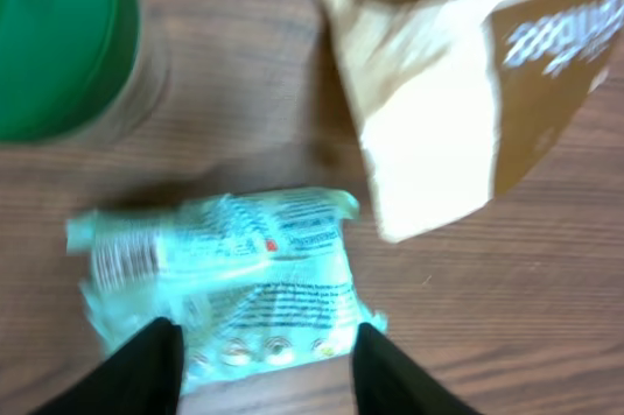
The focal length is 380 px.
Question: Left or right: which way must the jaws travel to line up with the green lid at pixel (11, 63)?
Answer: That's left.

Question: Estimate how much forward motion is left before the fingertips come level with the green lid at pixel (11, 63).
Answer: Around 10 mm forward.

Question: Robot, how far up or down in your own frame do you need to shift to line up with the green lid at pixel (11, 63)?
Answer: About 65 mm up.

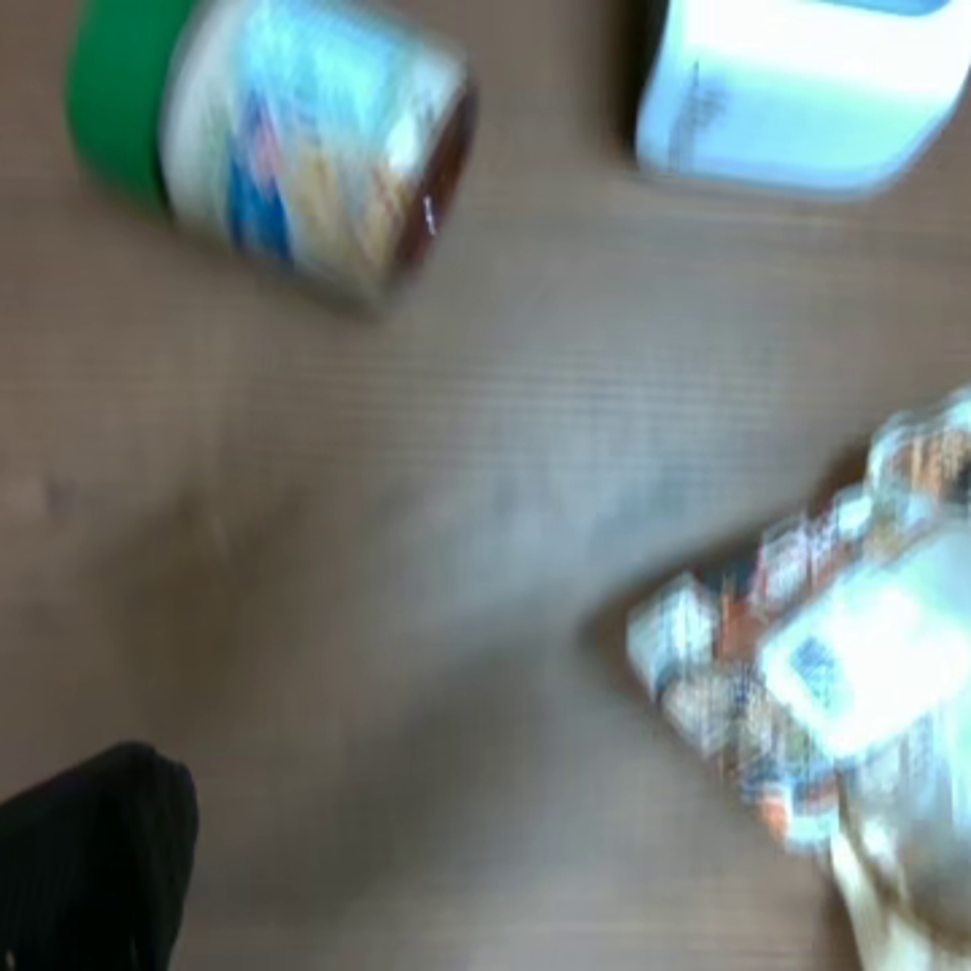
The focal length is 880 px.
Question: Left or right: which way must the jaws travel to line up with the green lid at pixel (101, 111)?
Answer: That's left.

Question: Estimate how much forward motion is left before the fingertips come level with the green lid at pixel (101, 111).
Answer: Around 159 mm forward.

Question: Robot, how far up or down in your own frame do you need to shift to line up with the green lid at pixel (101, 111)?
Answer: About 61 mm up.

